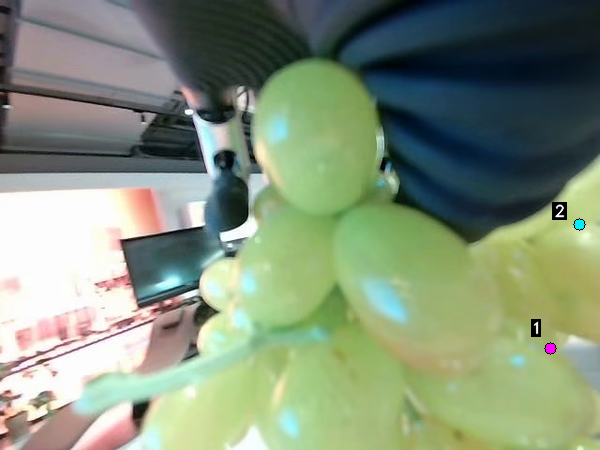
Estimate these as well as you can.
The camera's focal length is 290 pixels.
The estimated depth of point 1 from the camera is two inches.
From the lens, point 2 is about three inches away.
